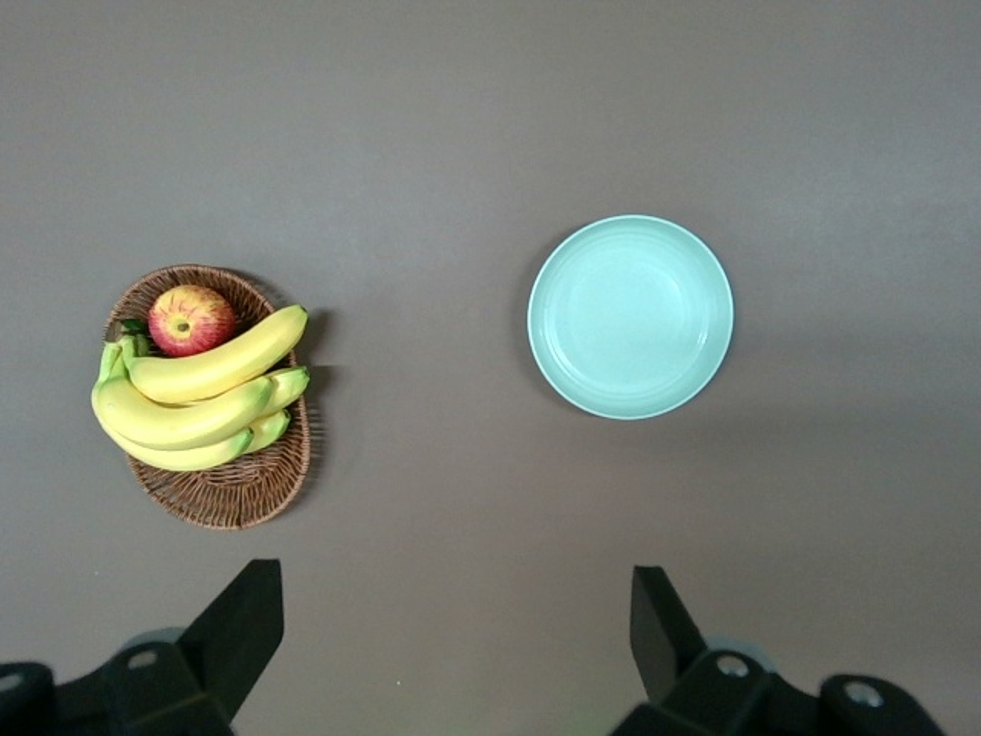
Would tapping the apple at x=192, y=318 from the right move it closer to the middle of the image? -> no
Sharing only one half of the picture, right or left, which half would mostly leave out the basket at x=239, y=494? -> right
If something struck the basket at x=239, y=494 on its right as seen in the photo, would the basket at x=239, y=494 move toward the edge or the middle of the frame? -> the edge
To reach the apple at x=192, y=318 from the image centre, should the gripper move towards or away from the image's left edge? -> towards
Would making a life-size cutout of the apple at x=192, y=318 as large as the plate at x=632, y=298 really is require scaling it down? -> no
